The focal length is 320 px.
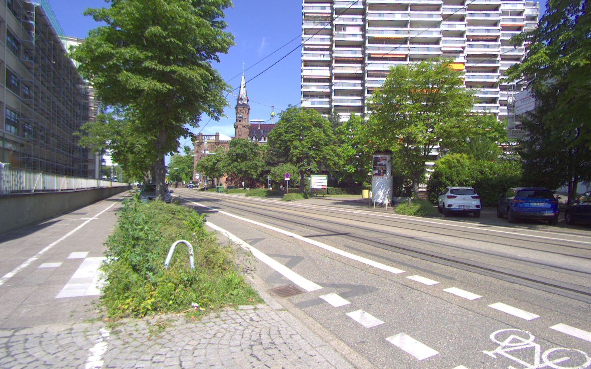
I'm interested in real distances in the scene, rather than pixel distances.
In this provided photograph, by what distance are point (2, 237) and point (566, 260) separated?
480 inches

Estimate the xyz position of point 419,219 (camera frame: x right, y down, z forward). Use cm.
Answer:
(564, 151, 1449)

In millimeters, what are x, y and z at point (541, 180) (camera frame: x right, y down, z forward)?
(14895, -245, 19208)

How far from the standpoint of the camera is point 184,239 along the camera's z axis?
7204 millimetres

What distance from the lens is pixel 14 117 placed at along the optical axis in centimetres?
3436

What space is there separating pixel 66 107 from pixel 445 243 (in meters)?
66.9

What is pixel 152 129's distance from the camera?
14.1 metres

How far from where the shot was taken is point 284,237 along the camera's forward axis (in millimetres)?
9003

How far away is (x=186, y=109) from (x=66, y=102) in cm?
5344

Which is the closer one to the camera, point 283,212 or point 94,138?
point 283,212

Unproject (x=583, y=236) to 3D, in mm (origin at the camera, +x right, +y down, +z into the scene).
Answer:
(8989, 1569, 9852)

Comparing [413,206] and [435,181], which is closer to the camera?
[413,206]

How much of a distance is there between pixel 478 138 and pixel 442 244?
43.6 m

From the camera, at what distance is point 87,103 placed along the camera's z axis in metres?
64.4

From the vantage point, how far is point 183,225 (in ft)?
26.6

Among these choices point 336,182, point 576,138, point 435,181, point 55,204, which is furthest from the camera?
point 336,182

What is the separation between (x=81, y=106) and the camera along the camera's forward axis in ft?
208

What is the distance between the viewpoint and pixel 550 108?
1704 centimetres

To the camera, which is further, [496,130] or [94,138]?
[496,130]

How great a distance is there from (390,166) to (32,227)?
21717 mm

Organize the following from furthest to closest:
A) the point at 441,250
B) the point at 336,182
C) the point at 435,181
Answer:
the point at 336,182 → the point at 435,181 → the point at 441,250

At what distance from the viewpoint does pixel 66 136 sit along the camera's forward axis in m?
58.9

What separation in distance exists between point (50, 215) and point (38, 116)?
40215 mm
